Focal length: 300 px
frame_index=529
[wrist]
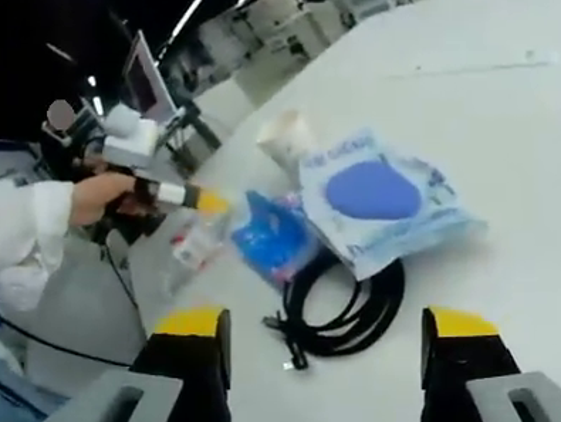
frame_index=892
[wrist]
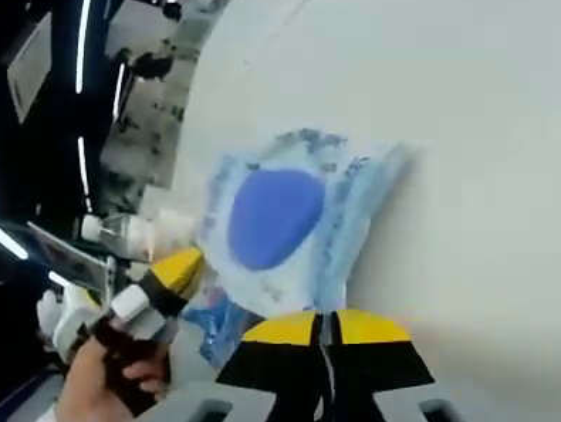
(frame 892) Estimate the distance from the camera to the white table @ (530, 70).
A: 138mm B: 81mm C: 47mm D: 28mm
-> B: 81mm
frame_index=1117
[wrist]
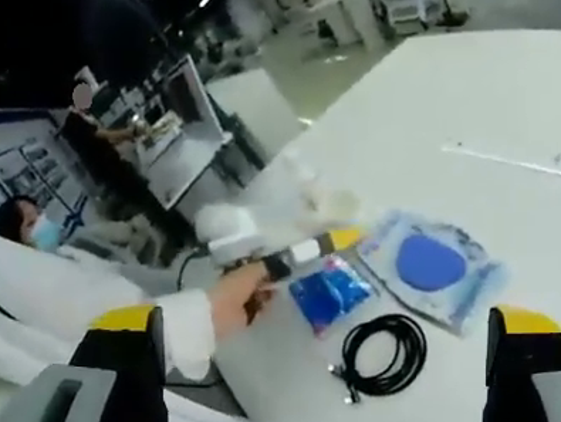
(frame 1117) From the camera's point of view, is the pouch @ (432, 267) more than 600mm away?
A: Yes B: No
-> B: No
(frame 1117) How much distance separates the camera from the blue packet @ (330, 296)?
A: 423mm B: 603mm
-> A: 423mm
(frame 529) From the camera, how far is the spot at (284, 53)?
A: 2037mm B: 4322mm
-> B: 4322mm
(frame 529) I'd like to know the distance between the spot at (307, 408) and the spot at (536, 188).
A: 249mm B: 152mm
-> A: 249mm
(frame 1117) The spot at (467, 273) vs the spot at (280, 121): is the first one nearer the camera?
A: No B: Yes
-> B: Yes
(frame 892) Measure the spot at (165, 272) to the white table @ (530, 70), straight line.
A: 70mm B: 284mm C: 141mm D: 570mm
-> B: 284mm
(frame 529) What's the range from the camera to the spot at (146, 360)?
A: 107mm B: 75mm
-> B: 75mm
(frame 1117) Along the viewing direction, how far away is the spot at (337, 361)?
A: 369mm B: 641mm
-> A: 369mm
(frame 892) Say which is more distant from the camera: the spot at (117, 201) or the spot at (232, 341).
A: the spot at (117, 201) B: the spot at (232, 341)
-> A: the spot at (117, 201)
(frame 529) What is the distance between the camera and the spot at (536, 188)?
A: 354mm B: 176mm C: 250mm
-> B: 176mm
